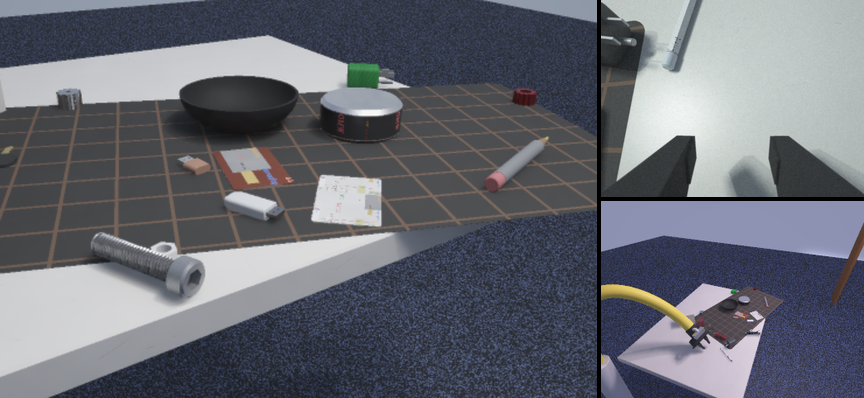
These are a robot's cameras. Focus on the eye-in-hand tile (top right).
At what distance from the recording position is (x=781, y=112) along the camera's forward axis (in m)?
0.111

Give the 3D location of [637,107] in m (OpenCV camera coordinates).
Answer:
(-0.058, 0.006, 0.137)

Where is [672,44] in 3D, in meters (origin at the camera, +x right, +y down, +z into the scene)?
(-0.036, -0.033, 0.136)

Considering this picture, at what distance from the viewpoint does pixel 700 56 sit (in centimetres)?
13.6

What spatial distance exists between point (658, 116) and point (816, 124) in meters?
0.086

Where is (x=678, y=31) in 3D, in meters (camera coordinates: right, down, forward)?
(-0.033, -0.041, 0.138)

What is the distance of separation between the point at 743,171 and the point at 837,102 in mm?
55

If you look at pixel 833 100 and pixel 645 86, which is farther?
pixel 645 86

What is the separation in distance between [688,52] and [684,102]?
3.3cm

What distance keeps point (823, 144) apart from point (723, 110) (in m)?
0.052

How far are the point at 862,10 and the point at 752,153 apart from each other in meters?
0.094

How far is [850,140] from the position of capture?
9.9 centimetres

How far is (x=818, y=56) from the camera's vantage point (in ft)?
0.379

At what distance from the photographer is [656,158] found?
0.068 meters

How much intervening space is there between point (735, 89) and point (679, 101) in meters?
0.034

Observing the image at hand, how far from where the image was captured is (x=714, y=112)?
0.398 feet

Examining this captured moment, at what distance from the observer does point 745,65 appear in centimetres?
12.6

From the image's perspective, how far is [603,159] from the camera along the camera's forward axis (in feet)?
0.428

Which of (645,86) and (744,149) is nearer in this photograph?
(744,149)

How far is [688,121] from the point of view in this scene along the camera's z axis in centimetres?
12.4
